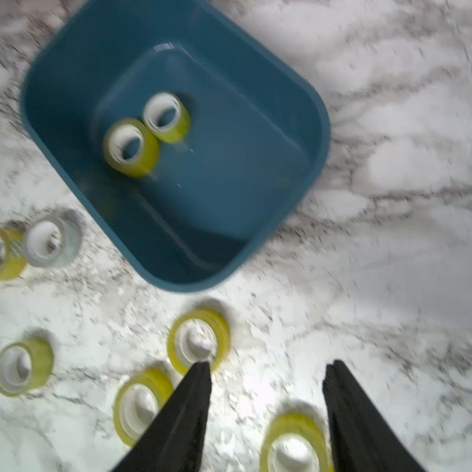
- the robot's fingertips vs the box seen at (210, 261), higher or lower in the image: lower
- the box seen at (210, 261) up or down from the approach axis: down
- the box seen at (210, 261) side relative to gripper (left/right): left
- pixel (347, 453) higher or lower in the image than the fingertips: lower
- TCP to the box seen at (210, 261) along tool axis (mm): 137
